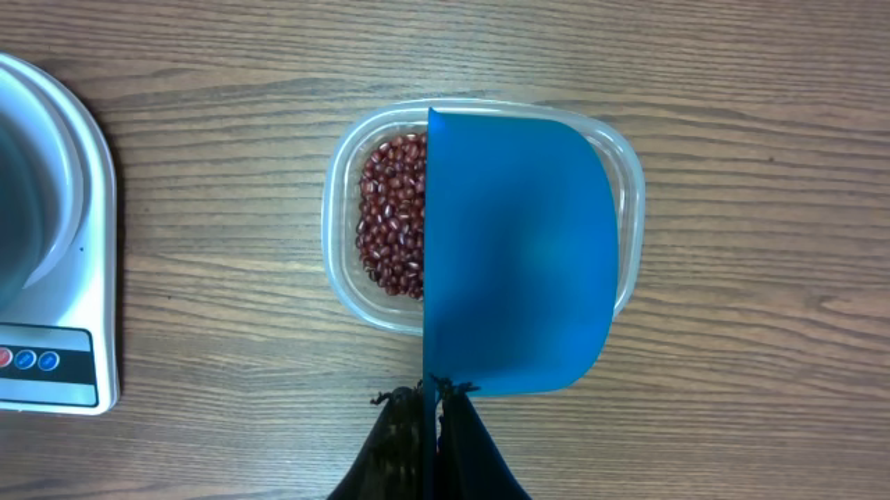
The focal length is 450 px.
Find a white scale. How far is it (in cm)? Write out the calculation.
Pixel: (57, 318)
Endpoints: (59, 84), (59, 411)
Size in pixels = 411 − 84 = 327 px
Actual size ≈ 20.7 cm
Distance = focal length × actual size / size in pixels = 450 × 20.7 / 327 = 28.5 cm
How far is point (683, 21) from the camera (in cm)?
28.6
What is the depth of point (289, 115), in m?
0.29
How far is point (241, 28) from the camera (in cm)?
28.0
